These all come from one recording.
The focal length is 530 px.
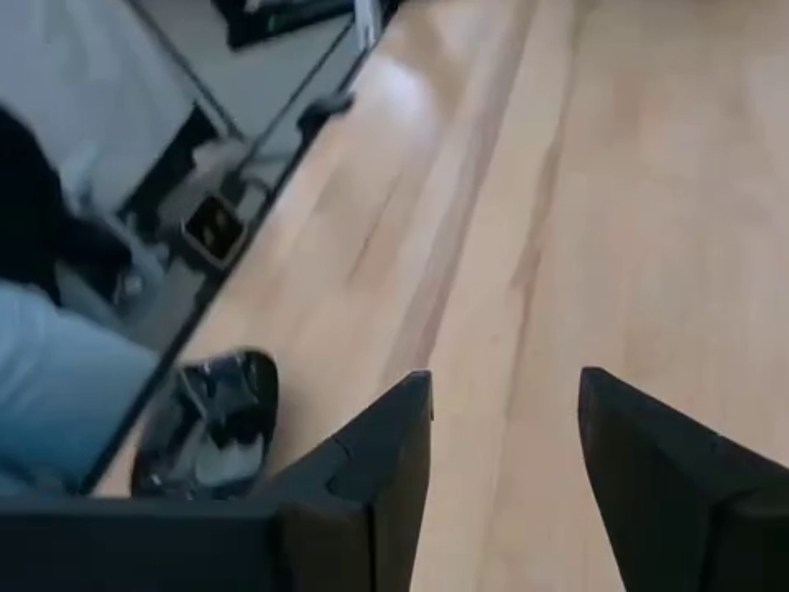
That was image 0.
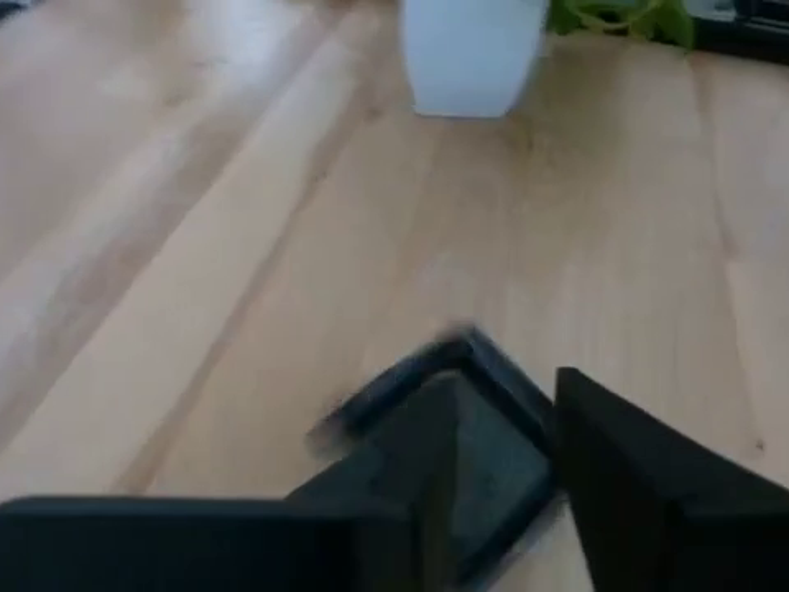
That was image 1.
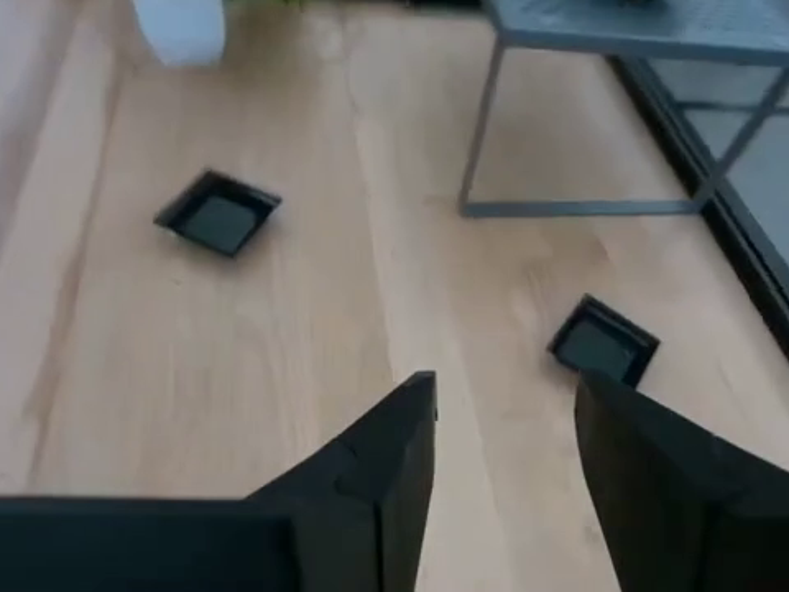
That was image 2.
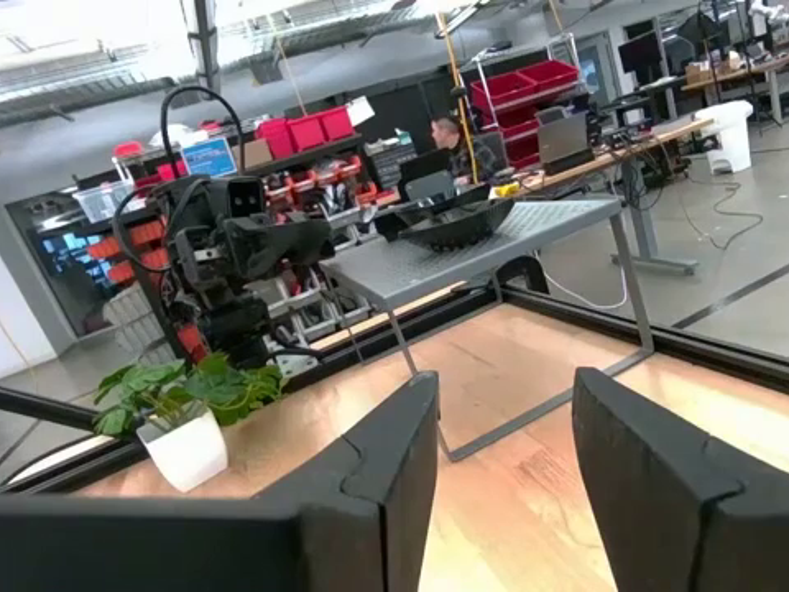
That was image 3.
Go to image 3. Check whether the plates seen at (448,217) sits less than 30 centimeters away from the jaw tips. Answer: no
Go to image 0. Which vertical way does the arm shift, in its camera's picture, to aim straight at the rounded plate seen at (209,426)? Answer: down
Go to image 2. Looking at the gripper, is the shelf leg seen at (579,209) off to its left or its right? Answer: right
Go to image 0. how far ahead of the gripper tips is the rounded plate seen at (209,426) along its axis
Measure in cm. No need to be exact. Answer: around 12 centimeters
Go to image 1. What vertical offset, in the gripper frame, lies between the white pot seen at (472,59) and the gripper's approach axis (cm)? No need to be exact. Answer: 7 centimeters up
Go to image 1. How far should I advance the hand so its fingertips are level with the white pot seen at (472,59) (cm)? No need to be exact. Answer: around 18 centimeters
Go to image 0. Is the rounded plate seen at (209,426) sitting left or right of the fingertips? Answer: left
